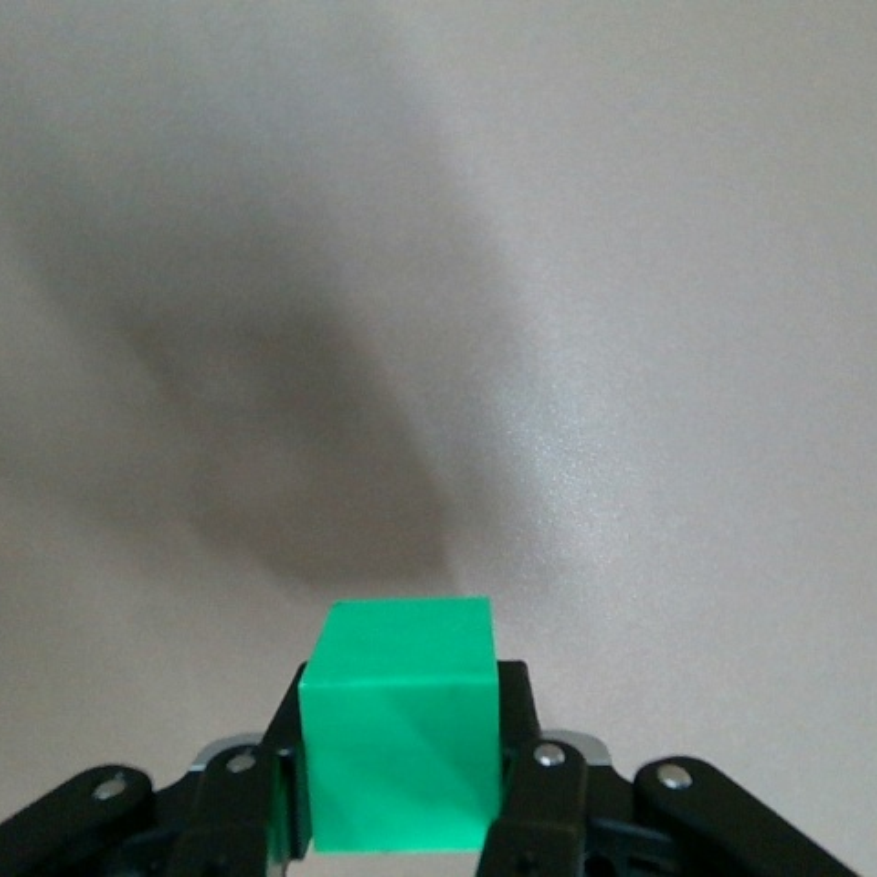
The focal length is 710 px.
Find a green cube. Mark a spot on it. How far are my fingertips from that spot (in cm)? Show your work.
Where the fingertips would meet: pixel (413, 698), depth ≈ 16.4 cm
Green cube: pixel (401, 684), depth ≈ 11.8 cm
Forward = object depth - fingertip depth = 11.8 - 16.4 = -4.6 cm
Right of the fingertips ≈ 0.1 cm
Down from the fingertips ≈ -1.9 cm
Total distance = sqrt(forward^2 + right^2 + down^2) = sqrt((-4.6)^2 + 0.1^2 + (-1.9)^2) = 5.0 cm
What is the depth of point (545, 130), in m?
0.188
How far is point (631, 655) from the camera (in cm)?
21.2
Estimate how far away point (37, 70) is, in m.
0.180
